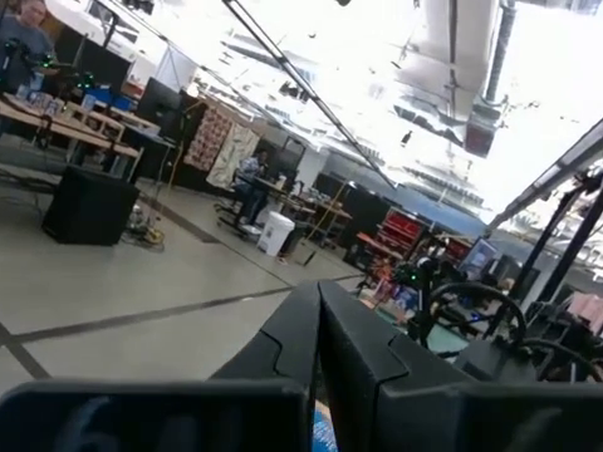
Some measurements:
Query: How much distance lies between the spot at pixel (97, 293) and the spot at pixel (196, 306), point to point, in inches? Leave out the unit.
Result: 32.4
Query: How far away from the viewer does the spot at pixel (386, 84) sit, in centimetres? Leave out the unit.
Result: 551.8
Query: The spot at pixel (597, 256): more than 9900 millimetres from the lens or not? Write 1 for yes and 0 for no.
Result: 0
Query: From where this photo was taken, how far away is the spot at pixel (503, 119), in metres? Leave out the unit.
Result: 4.381
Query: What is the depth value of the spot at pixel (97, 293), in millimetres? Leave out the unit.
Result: 2792
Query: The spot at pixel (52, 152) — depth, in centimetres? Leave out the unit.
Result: 374.6
